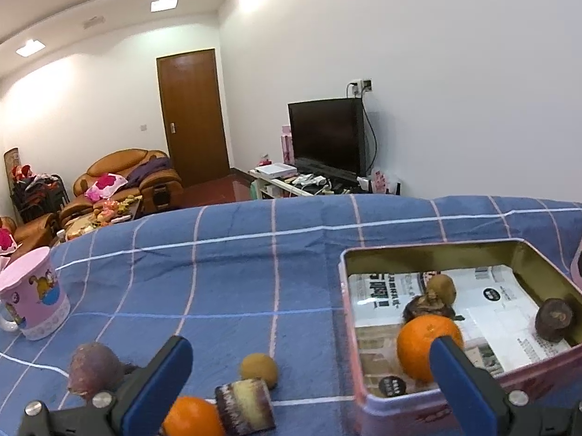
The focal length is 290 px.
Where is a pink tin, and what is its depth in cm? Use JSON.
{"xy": [423, 414], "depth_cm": 12.3}
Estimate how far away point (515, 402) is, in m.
0.058
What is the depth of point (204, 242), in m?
0.297
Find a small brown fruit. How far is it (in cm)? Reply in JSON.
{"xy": [259, 369], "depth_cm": 17.6}
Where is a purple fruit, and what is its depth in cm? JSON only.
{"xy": [94, 367], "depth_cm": 14.6}
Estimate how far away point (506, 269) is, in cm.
25.7
